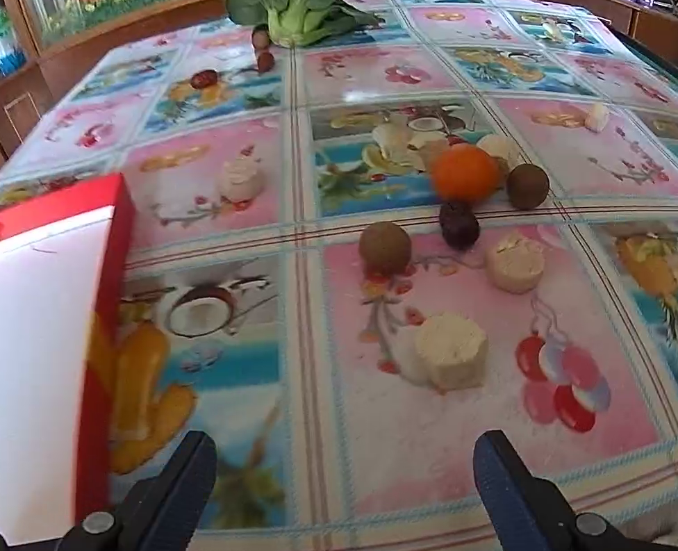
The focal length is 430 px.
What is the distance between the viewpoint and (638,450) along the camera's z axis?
0.402ft

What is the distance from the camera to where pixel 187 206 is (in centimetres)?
24.5

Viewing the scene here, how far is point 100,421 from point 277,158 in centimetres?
19.1

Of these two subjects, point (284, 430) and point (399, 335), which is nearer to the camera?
point (284, 430)

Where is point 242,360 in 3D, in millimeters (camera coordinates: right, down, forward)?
(-39, 34, 168)

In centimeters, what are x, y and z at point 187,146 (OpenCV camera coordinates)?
(-11.2, -9.8, 29.5)

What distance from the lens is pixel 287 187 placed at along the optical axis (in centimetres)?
24.5

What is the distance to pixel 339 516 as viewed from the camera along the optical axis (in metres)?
0.123

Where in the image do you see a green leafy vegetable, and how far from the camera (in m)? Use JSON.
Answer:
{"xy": [289, 6], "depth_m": 0.399}

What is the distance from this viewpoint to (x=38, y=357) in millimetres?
170

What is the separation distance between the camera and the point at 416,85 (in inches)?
13.02

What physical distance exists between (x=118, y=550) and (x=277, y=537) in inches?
2.84

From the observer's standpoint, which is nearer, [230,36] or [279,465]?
[279,465]

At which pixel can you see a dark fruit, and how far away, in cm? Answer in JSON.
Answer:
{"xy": [459, 223], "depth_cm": 19.3}

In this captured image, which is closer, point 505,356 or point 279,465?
point 279,465

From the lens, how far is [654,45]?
1.053m

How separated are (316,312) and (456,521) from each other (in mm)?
101

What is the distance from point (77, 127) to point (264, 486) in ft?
1.334

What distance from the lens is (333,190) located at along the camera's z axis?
0.786 ft
